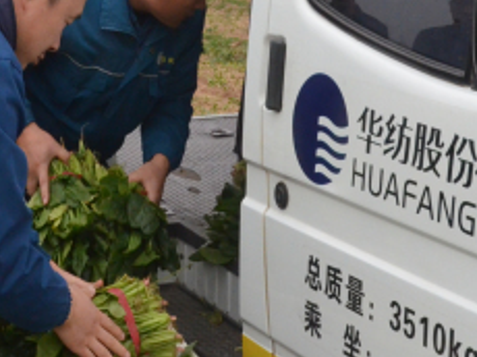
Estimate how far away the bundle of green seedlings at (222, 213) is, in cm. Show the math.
Edge pixels: (245, 162), (213, 265)
Physical span ≈ 37.5 cm
Apparent span = √((245 − 213)² + (265 − 162)²) = 108 px
Focal length ≈ 1090 px
Depth = focal length × physical span ÷ apparent span = 1090 × 37.5 ÷ 108 = 378.5 cm
